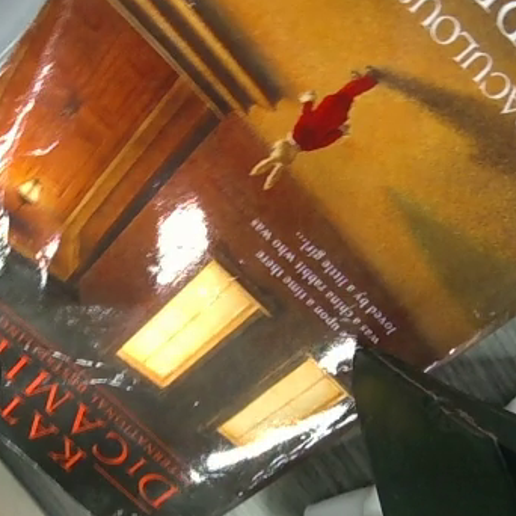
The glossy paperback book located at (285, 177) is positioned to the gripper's right.
